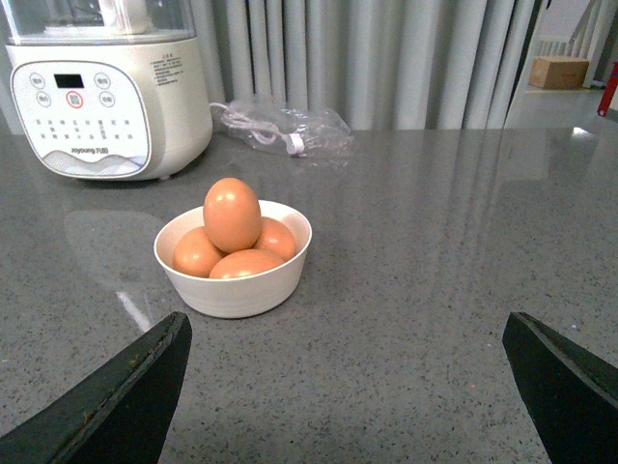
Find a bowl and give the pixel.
(233, 291)
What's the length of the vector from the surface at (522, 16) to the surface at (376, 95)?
0.256 m
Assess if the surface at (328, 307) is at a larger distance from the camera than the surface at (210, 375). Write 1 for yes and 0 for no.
1
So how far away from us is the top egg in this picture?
0.268 m
